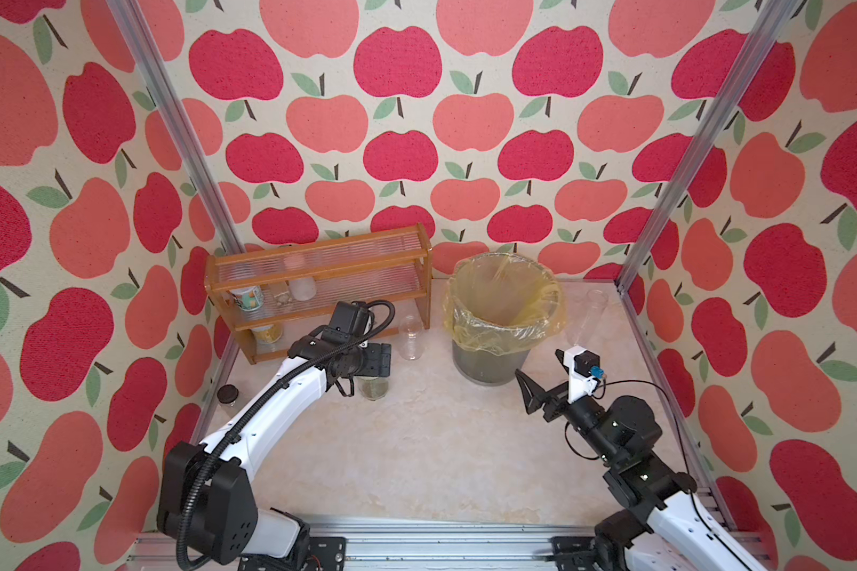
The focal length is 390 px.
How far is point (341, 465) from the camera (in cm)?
87.9
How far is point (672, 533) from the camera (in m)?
0.524
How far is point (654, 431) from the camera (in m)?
0.541
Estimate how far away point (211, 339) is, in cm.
105.4
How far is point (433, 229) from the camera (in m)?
1.140
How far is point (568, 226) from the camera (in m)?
1.129
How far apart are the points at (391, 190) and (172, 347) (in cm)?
65.5
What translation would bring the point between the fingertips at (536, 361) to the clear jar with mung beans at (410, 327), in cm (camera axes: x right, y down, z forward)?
-23.9, -5.8, 25.8
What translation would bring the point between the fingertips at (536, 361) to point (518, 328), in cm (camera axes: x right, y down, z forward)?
-2.4, -6.1, 4.0
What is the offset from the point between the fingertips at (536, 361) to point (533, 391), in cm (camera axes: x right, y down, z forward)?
-2.9, 4.1, -7.8
